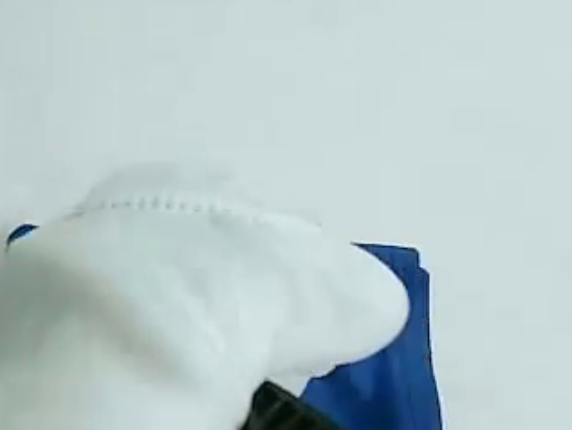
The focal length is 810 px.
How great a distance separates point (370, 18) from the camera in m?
0.463

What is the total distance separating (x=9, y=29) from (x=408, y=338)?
22.8 centimetres

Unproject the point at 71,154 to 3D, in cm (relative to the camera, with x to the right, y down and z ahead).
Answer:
(-9.5, -2.7, 36.0)

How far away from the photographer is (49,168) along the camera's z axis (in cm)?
35.3

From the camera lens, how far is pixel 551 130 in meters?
0.475

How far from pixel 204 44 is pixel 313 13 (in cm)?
7.0

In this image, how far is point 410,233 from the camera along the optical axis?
0.408 metres

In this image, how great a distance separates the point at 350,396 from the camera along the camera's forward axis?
0.301 metres

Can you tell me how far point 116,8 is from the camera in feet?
1.325

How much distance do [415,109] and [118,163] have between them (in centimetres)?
16.9

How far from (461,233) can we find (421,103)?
7.7 centimetres

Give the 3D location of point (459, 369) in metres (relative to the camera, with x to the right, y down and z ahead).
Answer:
(0.082, 0.073, 0.383)

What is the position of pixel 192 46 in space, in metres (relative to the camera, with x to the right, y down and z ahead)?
(-0.047, -0.084, 0.411)

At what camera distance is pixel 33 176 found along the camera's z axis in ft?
1.145

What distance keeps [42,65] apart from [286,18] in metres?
0.134

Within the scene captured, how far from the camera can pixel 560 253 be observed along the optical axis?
437 millimetres

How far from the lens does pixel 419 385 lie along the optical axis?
30.3cm

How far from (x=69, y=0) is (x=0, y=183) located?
106 millimetres
